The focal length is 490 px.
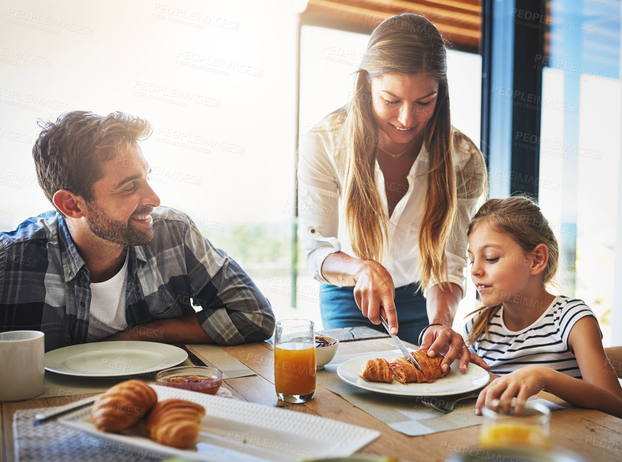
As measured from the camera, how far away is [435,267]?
185 cm

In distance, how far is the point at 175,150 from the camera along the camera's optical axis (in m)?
3.21

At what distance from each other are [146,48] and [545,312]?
2.83 m

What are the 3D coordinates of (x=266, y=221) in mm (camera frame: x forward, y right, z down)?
(3949, -357, -79)

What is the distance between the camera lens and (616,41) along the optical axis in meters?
2.74

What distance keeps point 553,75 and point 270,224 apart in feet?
7.46

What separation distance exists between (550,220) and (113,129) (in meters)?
2.60

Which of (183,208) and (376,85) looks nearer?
(376,85)

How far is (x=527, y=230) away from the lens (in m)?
1.59

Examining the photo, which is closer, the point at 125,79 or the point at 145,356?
the point at 145,356

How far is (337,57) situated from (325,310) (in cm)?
182

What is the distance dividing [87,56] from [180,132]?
2.27ft

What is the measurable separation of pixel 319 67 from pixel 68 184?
216 centimetres

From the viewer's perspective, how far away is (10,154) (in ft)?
8.75

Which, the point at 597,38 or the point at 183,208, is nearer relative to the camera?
the point at 597,38

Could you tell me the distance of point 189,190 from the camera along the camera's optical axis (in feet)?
11.1

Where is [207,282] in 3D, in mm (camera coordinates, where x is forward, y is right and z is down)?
(1606, -337, 167)

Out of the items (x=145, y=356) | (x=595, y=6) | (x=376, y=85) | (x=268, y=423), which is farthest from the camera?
(x=595, y=6)

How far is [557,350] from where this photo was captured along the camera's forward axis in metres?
1.42

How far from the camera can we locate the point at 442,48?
1.78 metres

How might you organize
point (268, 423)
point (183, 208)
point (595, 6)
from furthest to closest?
point (183, 208), point (595, 6), point (268, 423)

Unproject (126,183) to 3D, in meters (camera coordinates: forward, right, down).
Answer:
(1.61, -0.60, -0.15)

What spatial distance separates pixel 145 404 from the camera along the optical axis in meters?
0.77
